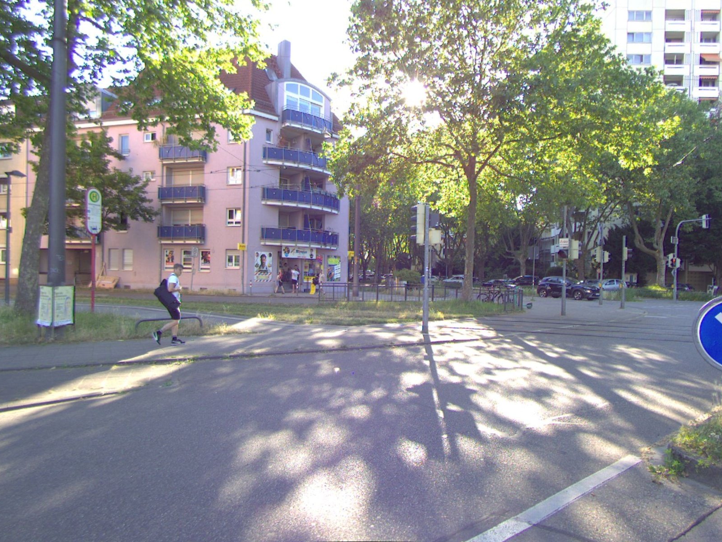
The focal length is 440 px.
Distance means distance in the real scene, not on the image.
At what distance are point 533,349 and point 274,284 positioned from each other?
81.5 feet

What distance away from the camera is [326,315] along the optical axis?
14.7 metres

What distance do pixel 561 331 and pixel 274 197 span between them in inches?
921

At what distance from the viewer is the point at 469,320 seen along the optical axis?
14.7 meters

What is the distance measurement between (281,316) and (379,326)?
3.72 metres

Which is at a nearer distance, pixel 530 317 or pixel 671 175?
pixel 530 317

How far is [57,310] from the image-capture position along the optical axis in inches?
399

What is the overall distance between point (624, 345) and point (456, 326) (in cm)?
434

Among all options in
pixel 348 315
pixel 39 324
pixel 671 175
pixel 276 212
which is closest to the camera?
pixel 39 324

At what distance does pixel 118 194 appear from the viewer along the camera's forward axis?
30968 mm

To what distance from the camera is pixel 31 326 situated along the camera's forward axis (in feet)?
34.9

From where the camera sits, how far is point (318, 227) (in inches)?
1310

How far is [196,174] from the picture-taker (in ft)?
106

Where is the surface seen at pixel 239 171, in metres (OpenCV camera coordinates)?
(-8.31, -6.55, 30.67)

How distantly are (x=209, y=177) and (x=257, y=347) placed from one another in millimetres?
25235

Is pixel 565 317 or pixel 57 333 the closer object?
pixel 57 333

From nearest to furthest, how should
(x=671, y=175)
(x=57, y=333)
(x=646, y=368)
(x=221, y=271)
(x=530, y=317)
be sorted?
1. (x=646, y=368)
2. (x=57, y=333)
3. (x=530, y=317)
4. (x=221, y=271)
5. (x=671, y=175)

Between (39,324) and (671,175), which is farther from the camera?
(671,175)

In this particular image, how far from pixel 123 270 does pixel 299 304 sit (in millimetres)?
20503

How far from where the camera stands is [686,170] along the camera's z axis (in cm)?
4030

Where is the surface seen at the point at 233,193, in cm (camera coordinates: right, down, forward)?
(-876, -515, 3081)

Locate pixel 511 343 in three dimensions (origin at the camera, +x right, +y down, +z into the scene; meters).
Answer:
(3.47, 1.59, 10.18)

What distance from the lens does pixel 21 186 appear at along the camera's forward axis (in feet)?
120
